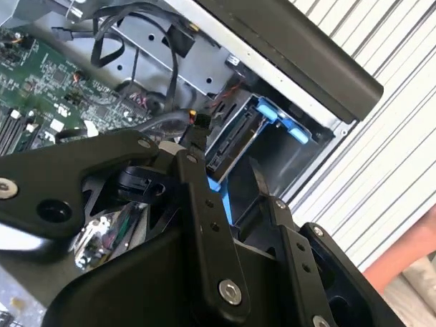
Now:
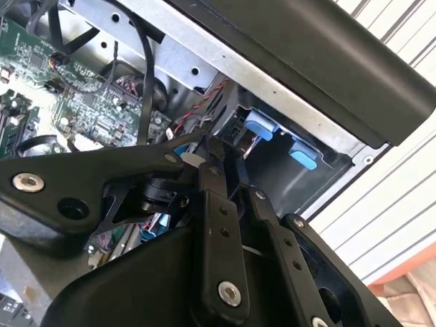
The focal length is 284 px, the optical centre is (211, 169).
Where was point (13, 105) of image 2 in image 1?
[30, 114]
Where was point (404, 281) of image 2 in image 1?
hidden
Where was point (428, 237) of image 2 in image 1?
[386, 240]
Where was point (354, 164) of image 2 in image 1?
[334, 136]
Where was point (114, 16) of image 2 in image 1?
[150, 36]
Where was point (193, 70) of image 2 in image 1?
[208, 79]
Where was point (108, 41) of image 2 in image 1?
[125, 64]
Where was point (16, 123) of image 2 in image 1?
[31, 130]
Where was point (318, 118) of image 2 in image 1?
[310, 100]
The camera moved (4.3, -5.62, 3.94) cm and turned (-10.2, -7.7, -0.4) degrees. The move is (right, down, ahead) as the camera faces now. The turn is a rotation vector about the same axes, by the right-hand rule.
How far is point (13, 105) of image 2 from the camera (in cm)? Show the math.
Match in image 1: (30, 114)
Lens distortion: small
Without the rotation = (30, 114) rotated by (10.2, 7.7, 0.4) degrees = (73, 64)
Parallax in x = 73 - 13 = 60 px
Pixels from centre = 73 - 211 = -138 px
Depth = (focal length * move right - pixels from centre * move ahead) / parallax = (284 * 4.3 - (-138) * 3.94) / 60 = (1221.2 - (-543.72)) / 60 = 1764.92 / 60 = 29.4 cm
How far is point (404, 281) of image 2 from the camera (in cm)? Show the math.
Match in image 1: hidden, so can't triangulate
Depth by eye ~ 54.6 cm
